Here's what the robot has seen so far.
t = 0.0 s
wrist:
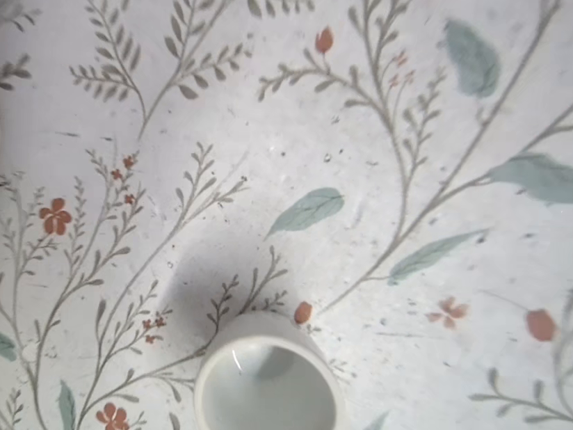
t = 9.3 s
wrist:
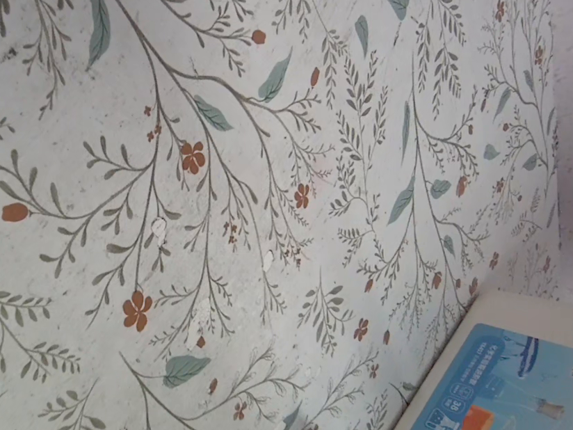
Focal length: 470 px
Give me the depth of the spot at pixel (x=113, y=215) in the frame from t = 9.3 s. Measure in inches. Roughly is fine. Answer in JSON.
{"estimate_in": 8}
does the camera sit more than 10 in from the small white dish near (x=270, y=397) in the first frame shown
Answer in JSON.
{"estimate": false}
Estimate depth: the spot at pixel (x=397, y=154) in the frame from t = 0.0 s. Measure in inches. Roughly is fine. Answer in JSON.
{"estimate_in": 7}
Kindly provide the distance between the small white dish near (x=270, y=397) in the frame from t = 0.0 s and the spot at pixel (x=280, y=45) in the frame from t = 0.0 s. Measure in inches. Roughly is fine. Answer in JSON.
{"estimate_in": 5}
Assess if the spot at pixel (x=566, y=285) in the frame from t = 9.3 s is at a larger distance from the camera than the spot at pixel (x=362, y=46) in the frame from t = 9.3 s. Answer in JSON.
{"estimate": true}
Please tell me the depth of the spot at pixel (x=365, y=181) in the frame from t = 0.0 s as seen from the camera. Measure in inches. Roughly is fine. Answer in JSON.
{"estimate_in": 7}
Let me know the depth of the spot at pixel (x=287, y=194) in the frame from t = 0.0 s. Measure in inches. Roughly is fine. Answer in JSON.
{"estimate_in": 7}
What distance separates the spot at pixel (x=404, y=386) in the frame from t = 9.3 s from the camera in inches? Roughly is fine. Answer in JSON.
{"estimate_in": 18}
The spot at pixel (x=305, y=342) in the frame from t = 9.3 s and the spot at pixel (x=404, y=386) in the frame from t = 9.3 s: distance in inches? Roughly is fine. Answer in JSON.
{"estimate_in": 6}
